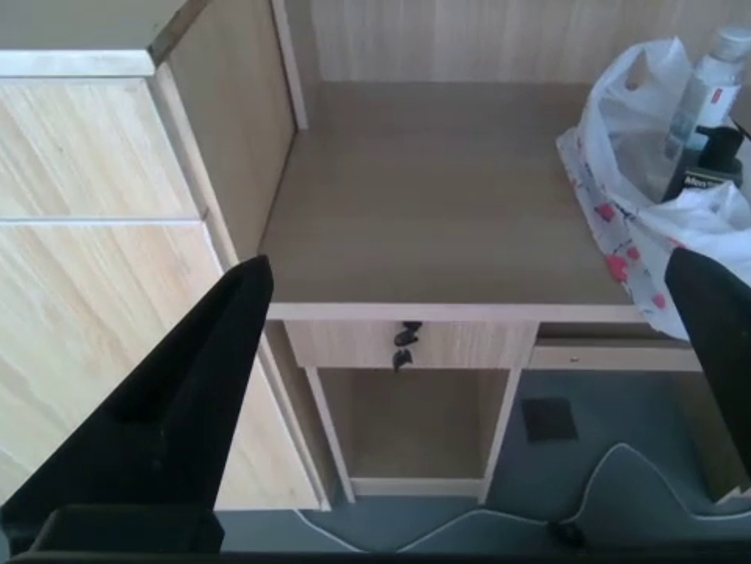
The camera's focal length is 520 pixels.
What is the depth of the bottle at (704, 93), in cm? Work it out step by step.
Physical size ≈ 5.0 cm
Endpoints: (688, 86), (732, 106)
Size in the image = √((732 - 688)² + (106 - 86)²) = 48 px
Distance = focal length × physical size / size in the image = 520 × 5.0 / 48 = 54.2 cm
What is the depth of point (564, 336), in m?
0.598
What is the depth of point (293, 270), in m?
0.543
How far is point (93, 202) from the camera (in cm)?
42.1
